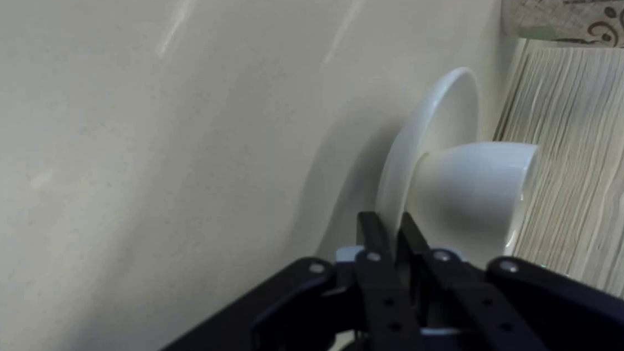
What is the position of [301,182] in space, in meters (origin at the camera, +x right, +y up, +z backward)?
(-0.004, -0.003, -0.170)

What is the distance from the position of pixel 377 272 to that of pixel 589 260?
0.281m

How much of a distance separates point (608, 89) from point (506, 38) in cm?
9.6

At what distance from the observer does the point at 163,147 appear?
0.118 m

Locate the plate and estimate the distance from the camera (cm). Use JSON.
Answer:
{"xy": [400, 167], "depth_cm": 16.7}

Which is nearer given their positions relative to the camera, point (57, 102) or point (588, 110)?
point (57, 102)

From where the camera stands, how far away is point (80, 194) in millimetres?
103

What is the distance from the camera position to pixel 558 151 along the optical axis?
1.147ft

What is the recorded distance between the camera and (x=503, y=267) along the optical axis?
11.9cm

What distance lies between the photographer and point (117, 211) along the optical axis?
0.364 ft

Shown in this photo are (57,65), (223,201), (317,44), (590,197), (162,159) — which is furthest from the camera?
(590,197)

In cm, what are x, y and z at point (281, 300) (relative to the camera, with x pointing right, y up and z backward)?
(-0.8, -3.2, -10.4)

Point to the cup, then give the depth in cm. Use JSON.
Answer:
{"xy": [469, 189], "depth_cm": 17.1}

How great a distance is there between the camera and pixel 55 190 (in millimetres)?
98

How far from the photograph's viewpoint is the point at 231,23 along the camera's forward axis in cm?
12.8

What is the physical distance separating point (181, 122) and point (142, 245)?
0.038 meters

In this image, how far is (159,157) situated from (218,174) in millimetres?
22

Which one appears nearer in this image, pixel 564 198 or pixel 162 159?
pixel 162 159

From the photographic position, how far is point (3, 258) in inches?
3.63
